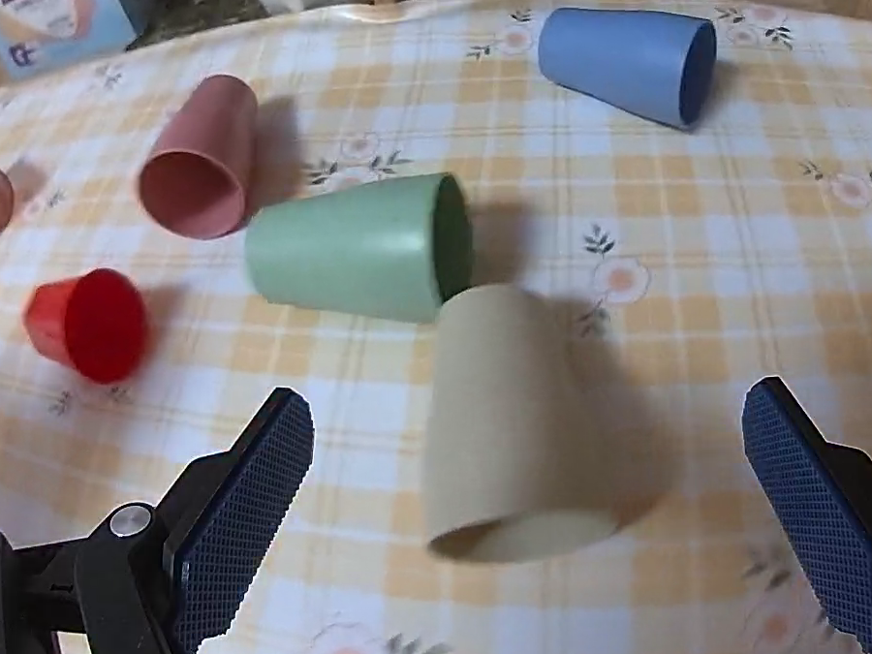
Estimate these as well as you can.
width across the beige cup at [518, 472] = 61 mm
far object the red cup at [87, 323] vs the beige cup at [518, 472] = the red cup
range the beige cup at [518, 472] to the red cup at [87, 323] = 253 mm
